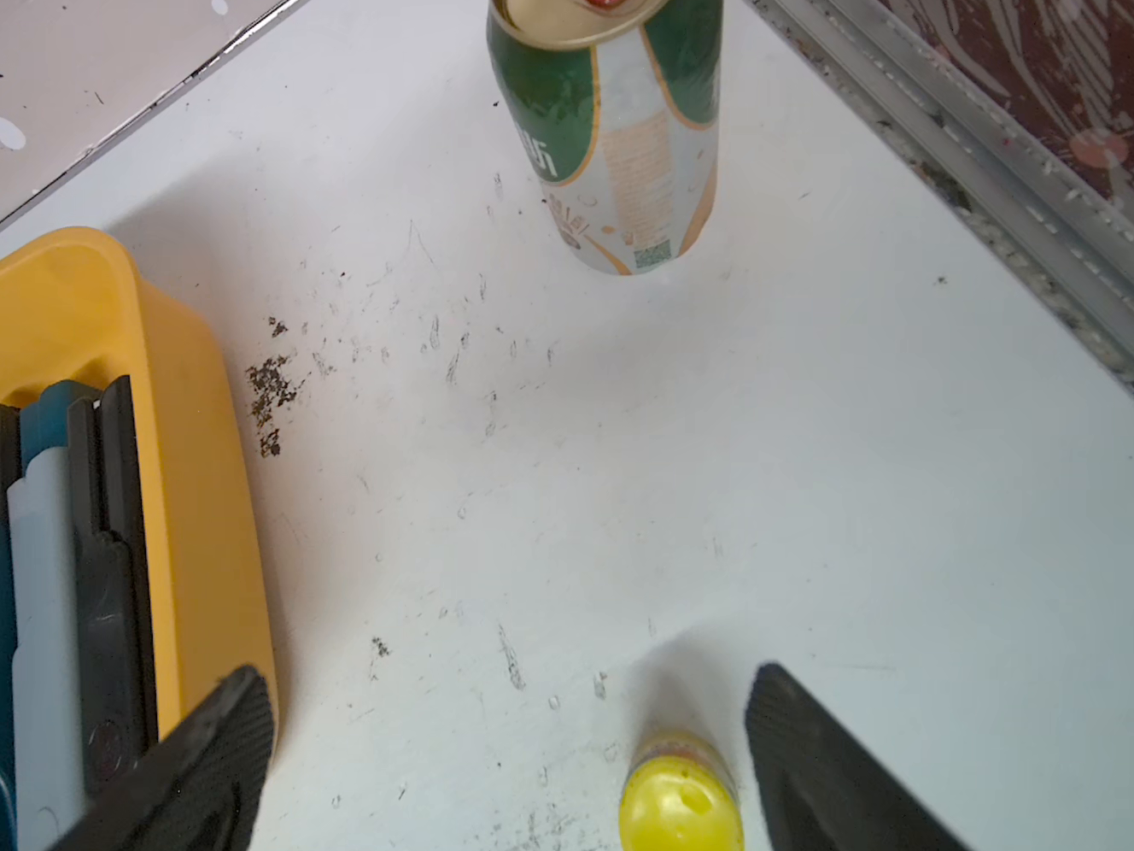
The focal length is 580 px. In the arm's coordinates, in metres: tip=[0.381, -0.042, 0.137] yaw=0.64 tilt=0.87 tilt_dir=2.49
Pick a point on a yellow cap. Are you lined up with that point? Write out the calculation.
Yellow cap: at (680, 816)
Spot straight below the gripper: (622, 645)
Offset right in the image ~ 0.018 m
Offset up in the image ~ -0.038 m
Image right, in the arm's axes = (cos(yaw), sin(yaw)) = (cos(0.64), sin(0.64)) = (0.802, 0.597)
Image up, in the arm's axes = (-sin(yaw), cos(yaw)) = (-0.597, 0.802)
Move = offset right * image right + offset up * image up = 0.018 * (0.802, 0.597) + (-0.038) * (-0.597, 0.802) = (0.037, -0.020) m
Goal = tip + move = (0.381, -0.042) + (0.037, -0.020) = (0.418, -0.062) m
Length of the move = sqrt(0.037**2 + (-0.020)**2) = 0.042 m
Lined up (within 0.02 m)? 0.042 >= 0.02, so no
